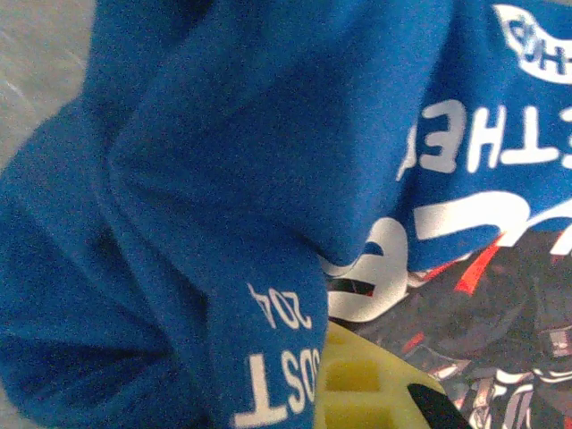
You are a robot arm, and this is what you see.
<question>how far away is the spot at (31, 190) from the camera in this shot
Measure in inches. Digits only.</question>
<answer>3.0</answer>
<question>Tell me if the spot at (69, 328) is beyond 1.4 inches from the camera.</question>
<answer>Yes.</answer>
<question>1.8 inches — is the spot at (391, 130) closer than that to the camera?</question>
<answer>No.</answer>
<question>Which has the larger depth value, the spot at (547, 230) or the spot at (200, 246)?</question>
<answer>spot at (547, 230)</answer>
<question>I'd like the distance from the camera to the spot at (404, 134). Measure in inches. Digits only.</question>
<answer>3.1</answer>
